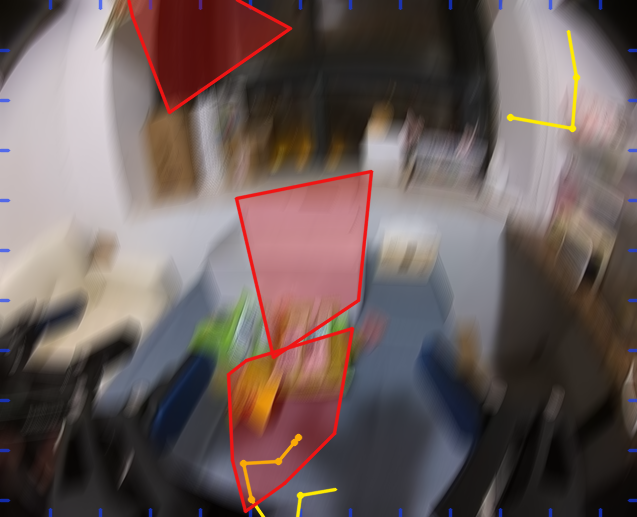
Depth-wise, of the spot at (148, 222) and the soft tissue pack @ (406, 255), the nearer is the soft tissue pack @ (406, 255).
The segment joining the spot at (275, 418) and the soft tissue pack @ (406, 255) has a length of 16.3 in.
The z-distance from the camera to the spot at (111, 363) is 4.1 in.
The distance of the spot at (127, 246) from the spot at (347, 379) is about 44.7 in.
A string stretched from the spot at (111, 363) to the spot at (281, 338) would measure 11.3 in.
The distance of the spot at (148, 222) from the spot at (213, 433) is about 33.8 in.
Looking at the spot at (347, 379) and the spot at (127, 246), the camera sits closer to the spot at (347, 379).
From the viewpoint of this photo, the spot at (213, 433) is 10.0 in away.
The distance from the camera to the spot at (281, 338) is 14.9 in.
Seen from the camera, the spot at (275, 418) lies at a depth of 11.0 in.
